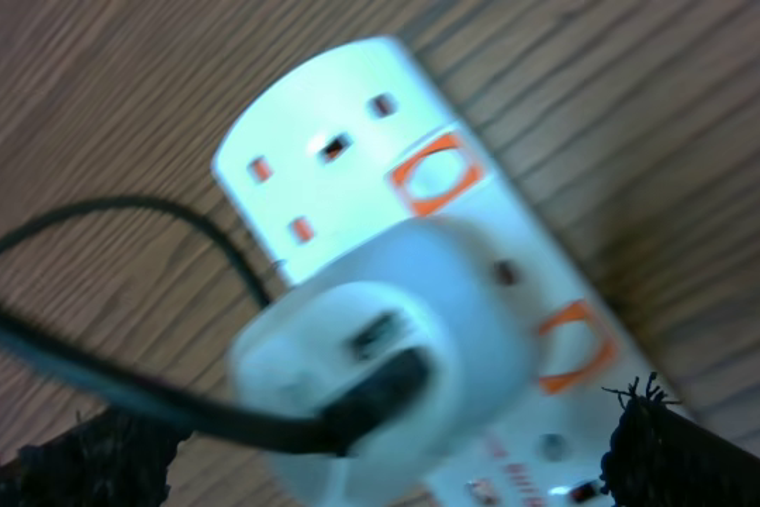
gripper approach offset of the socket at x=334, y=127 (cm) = 5.5
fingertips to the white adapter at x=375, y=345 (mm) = 18
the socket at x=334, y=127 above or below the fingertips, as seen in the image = above
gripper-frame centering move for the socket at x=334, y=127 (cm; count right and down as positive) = (-1.8, -5.0)
